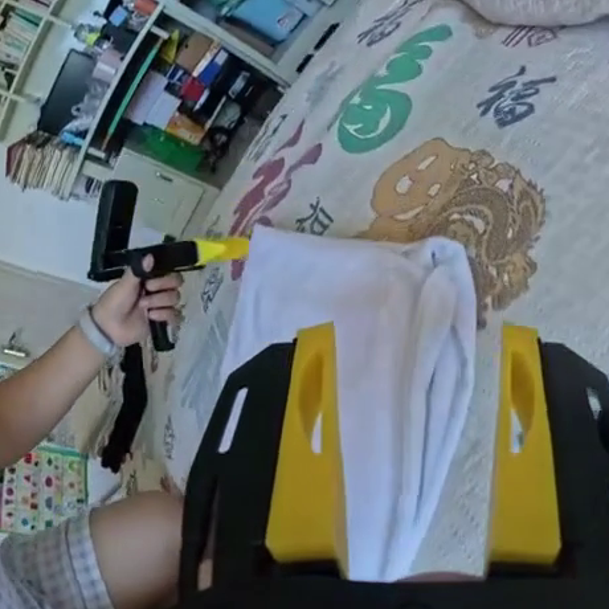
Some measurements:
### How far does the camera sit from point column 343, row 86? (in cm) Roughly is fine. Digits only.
46

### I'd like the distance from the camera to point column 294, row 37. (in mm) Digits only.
1821

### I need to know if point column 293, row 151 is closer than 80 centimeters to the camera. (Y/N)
Y

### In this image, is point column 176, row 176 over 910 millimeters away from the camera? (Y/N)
Y

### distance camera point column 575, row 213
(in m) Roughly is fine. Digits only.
0.17

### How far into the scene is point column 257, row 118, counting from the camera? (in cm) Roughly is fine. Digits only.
204

